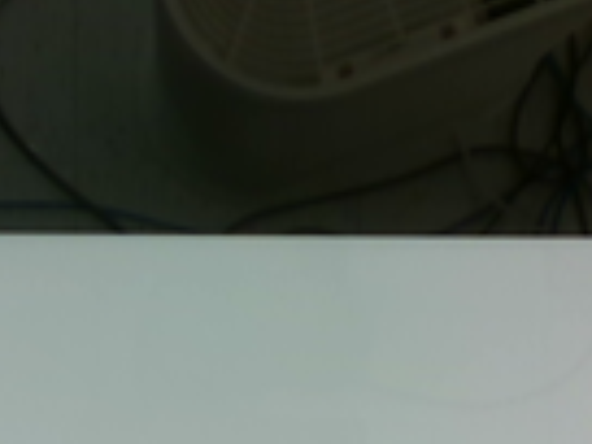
Pick the nearer of pixel (237, 180) and pixel (154, 272).
=> Pixel (154, 272).
What's the depth of pixel (359, 154) in this frame?
=> About 1.41m.
Hey, which is nearer the camera, pixel (507, 280) or pixel (215, 50)?
=> Pixel (507, 280).
What's the length of the vector from pixel (359, 154) to pixel (533, 215)?
=> About 0.19m.
Estimate, in the real 3D scene, the distance from pixel (428, 202) to pixel (154, 272).
=> About 0.98m.
